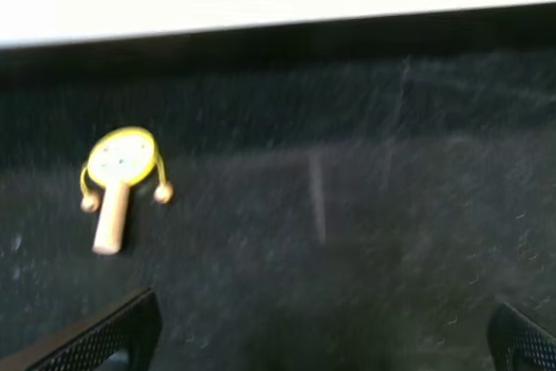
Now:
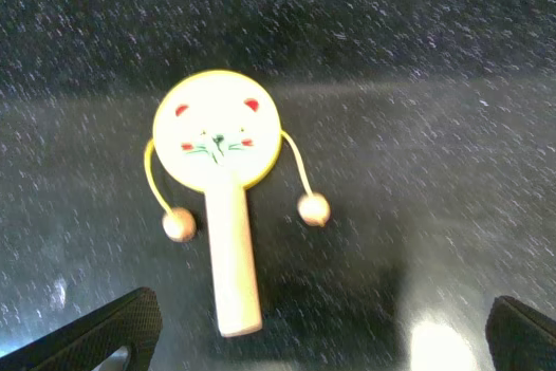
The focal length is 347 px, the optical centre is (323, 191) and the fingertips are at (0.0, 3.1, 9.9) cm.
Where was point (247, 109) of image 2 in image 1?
[140, 148]
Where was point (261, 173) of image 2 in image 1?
[138, 178]
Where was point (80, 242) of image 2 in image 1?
[36, 218]
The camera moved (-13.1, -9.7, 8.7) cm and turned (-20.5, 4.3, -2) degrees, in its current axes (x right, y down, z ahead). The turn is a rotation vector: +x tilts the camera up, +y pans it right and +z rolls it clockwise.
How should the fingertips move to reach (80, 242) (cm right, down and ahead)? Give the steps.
Match in image 1: (36, 218)
Lens distortion: small
With the camera's turn undone = (36, 218) rotated by (20.5, -4.3, 2) degrees = (-24, 76)
Shift in y = 76 - 242 = -166 px
Pixels from centre = 76 - 191 = -115 px
Depth = (focal length × move down - pixels from centre × move ahead) / shift = (347 × (-9.7) - (-115) × 8.7) / (-166) = (-3365.9 - (-1000.5)) / (-166) = -2365.4 / (-166) = 14.2 cm
Right of the camera = (x - centre x) × depth / focal length = (80 - 323) × 14.2 / 347 = -9.9 cm
Down from the camera = (y - centre y) × depth / focal length = (242 - 191) × 14.2 / 347 = 2.1 cm
Offset = (right, down, depth) - fingertips = (-9.9, 2.1, 14.2) - (0.0, 3.1, 9.9) = (-9.9, -1.0, 4.3) cm
Between the fingers? no
